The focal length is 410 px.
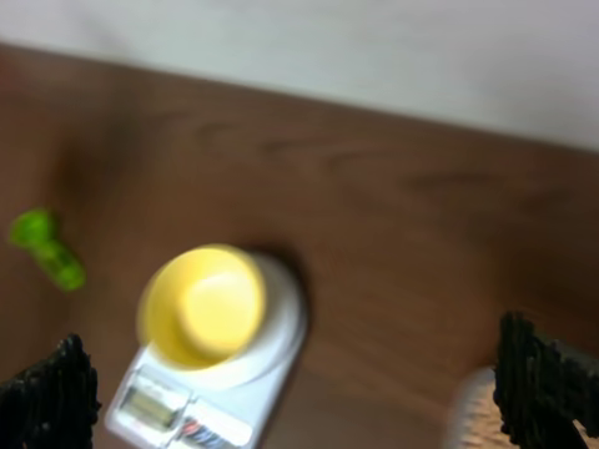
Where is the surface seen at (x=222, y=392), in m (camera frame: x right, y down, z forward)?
(-0.077, 0.167, 0.400)

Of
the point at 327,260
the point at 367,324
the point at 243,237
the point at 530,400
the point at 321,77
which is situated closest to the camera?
the point at 530,400

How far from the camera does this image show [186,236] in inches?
20.44

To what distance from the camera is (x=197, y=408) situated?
1.306 ft

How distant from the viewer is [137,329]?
470 millimetres

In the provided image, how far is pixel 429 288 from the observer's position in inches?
17.22

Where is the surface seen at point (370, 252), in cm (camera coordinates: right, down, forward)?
(8.0, 3.2, 46.8)

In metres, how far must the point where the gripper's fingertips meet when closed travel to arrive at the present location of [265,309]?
0.306

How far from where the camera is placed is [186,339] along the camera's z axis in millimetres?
411

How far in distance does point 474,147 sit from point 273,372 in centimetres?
35.8

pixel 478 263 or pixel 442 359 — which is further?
pixel 478 263

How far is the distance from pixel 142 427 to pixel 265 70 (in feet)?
1.552

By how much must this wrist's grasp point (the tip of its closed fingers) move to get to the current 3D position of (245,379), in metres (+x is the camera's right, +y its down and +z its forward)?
(-0.049, 0.116, 0.294)

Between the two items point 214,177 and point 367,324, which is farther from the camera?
point 214,177

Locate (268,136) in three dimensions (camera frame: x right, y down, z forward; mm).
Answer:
(-44, -125, 573)

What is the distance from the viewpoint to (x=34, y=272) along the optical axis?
21.03 inches

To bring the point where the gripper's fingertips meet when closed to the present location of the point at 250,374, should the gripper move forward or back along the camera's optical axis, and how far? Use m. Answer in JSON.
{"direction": "forward", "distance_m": 0.294}

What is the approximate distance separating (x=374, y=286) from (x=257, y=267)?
13.0 cm

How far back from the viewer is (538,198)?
1.518 ft

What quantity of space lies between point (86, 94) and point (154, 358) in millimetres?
505

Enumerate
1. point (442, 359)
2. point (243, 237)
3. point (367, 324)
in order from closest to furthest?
point (442, 359), point (367, 324), point (243, 237)

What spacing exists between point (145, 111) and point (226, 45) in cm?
18.0

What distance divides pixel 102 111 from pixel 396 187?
0.495m

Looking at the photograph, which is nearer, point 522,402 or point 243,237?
point 522,402

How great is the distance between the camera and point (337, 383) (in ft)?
1.341

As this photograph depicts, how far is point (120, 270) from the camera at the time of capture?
51.3 centimetres

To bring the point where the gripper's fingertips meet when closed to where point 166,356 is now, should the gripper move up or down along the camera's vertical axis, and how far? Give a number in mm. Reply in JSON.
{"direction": "down", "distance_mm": 89}
